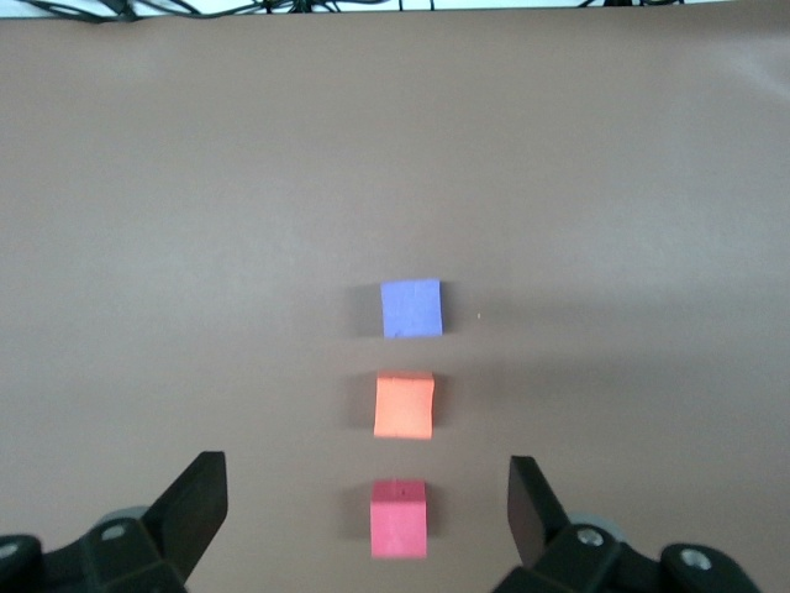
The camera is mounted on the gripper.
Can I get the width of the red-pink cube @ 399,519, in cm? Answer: 6.0
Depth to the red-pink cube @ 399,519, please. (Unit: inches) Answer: 20.2
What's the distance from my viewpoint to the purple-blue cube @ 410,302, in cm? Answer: 50.6
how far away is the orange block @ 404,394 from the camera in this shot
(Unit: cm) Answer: 51.2
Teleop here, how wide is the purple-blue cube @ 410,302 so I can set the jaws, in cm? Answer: 6.0
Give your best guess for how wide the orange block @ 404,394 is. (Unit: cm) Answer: 5.8
